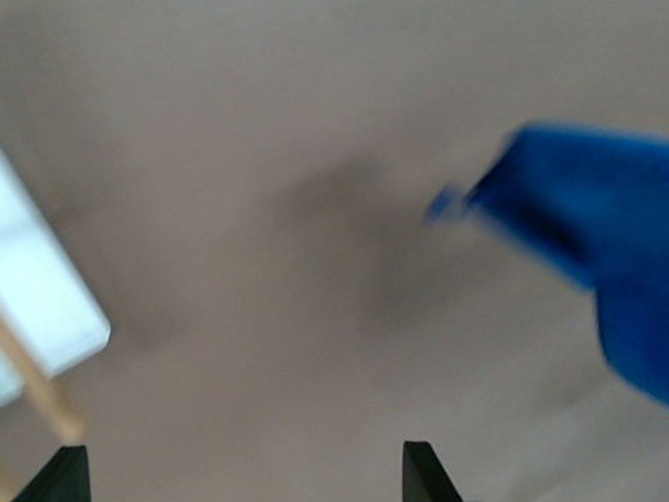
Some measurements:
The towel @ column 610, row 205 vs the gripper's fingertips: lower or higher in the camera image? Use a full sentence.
The towel @ column 610, row 205 is higher in the camera image.

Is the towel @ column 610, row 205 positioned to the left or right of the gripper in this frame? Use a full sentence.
Compared with the jaws, the towel is off to the right.

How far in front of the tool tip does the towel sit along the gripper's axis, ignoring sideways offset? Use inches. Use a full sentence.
In the pointing direction, the distance still to close between the jaws and the towel is 4.9 in.

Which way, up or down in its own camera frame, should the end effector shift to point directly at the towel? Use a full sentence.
For the fingers to point right at the towel, the wrist-cam view says move up.

